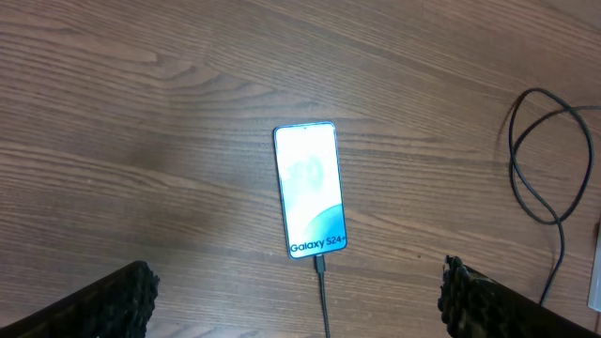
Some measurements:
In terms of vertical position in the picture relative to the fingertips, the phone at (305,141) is further up.
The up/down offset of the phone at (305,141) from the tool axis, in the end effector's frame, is 2 inches down.
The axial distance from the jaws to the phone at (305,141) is 11 inches.
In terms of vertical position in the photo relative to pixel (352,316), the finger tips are further up.
